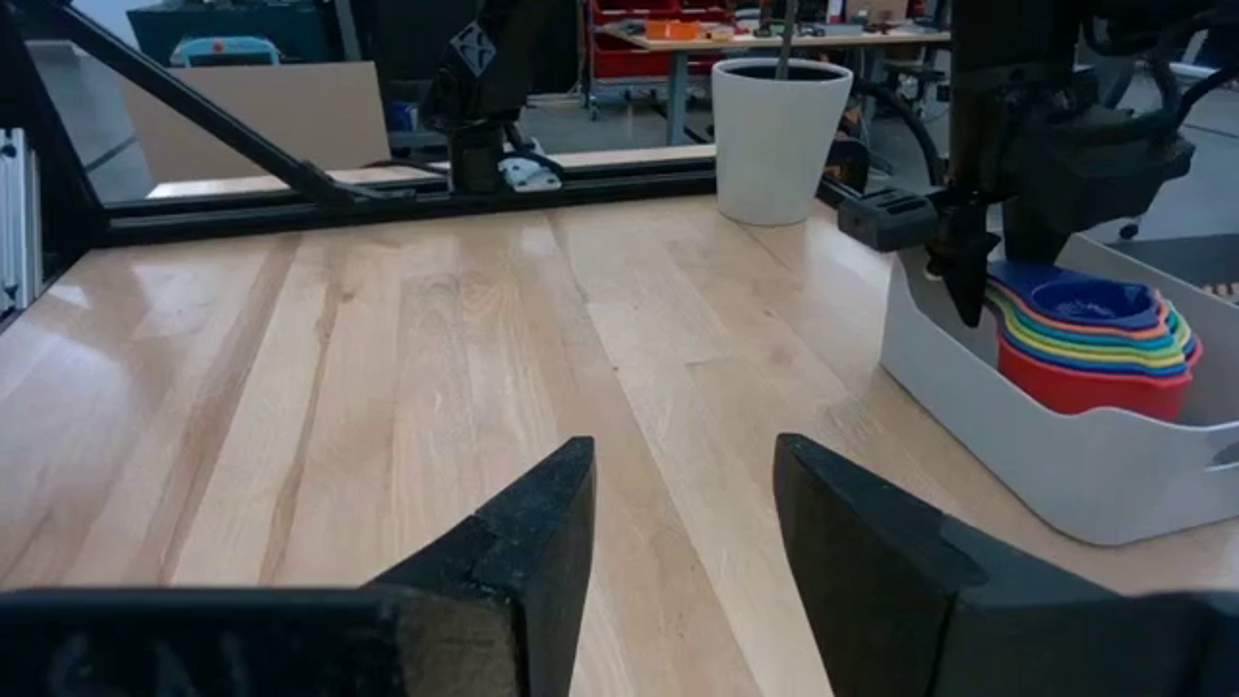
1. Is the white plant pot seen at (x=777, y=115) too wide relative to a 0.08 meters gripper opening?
yes
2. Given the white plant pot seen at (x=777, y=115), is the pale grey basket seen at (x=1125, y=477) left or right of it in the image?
right
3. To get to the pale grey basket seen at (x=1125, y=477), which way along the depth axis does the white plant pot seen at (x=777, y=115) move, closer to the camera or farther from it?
closer
